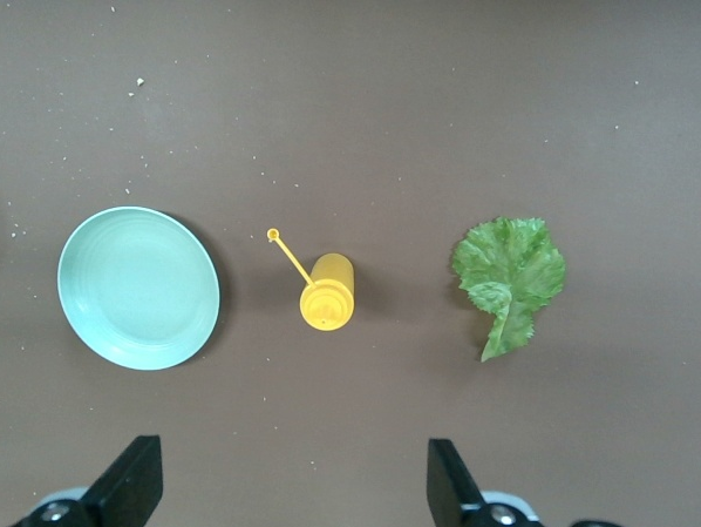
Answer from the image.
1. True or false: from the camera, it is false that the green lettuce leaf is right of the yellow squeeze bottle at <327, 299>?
false
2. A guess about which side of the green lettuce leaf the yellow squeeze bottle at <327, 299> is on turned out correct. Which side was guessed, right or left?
left
